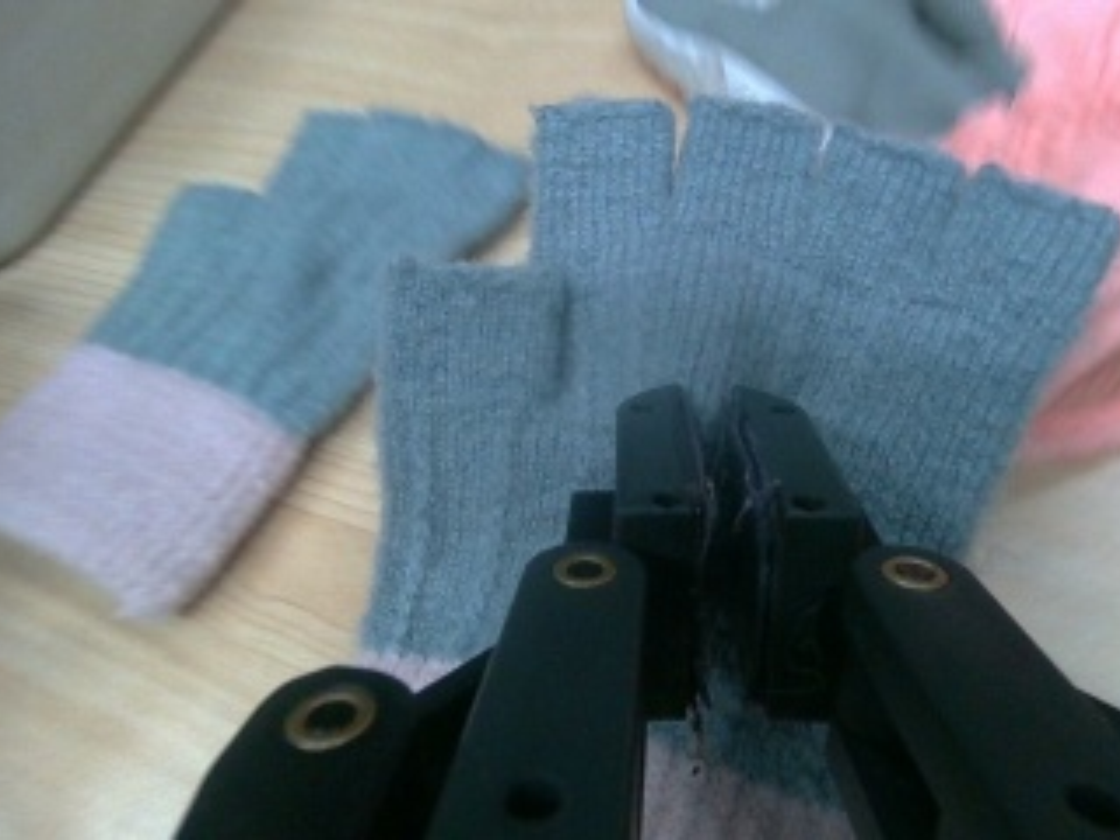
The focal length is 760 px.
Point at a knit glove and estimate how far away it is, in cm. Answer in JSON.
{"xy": [138, 463], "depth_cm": 18.1}
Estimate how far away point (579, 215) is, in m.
0.10
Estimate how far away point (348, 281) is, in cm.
20.7
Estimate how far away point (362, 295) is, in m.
0.20
